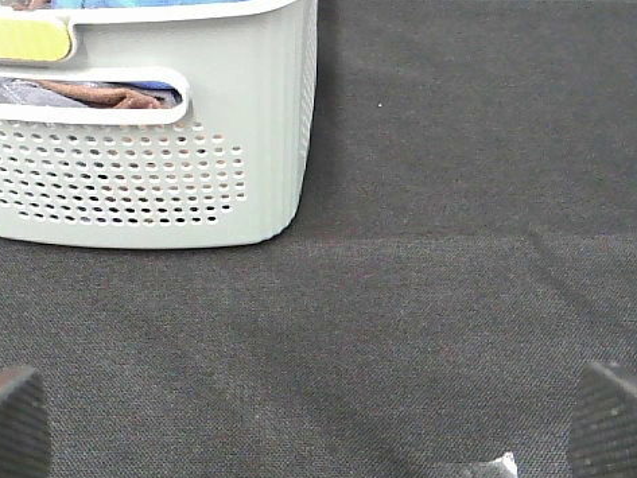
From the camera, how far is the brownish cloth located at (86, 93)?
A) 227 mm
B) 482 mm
B) 482 mm
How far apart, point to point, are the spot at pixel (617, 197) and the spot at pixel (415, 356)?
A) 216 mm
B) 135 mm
A) 216 mm
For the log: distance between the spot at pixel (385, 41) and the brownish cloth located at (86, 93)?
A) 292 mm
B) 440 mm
A) 292 mm
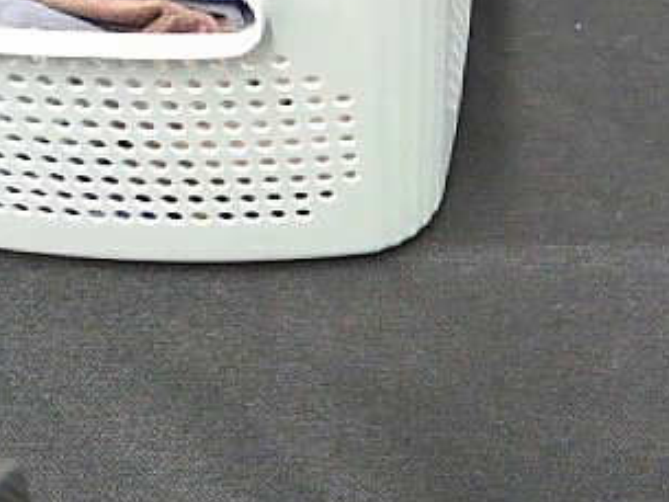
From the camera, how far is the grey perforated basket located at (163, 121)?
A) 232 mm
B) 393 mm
B) 393 mm
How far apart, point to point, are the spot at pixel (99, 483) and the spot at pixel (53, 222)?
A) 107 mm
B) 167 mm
A) 107 mm
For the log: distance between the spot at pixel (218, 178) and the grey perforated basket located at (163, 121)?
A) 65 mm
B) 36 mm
B) 36 mm
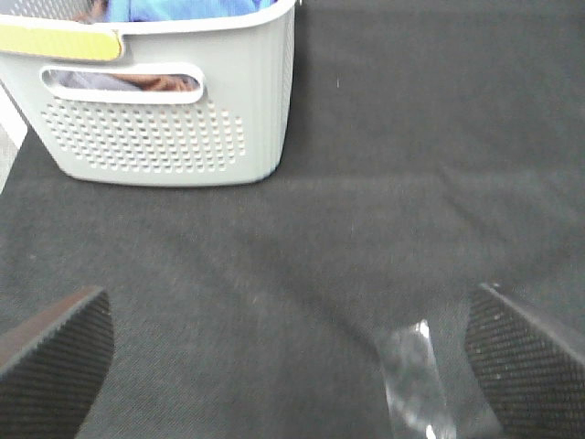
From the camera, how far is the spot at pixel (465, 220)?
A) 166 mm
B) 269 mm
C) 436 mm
C) 436 mm
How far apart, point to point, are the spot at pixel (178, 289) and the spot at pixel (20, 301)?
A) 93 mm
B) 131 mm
B) 131 mm
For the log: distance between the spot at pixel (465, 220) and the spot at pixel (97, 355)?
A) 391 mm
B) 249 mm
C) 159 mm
A) 391 mm
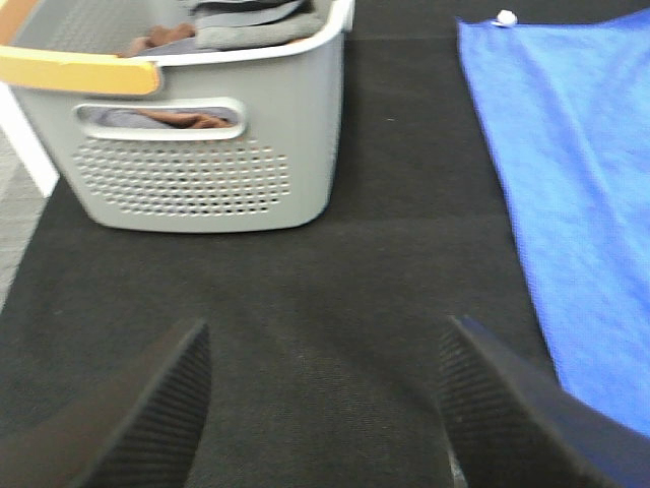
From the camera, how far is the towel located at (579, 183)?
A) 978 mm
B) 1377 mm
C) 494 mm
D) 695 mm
C) 494 mm
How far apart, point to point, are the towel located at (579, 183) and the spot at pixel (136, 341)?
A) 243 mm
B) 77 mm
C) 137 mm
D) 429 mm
D) 429 mm
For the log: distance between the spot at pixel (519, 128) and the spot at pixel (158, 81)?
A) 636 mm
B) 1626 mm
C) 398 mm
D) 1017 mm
C) 398 mm
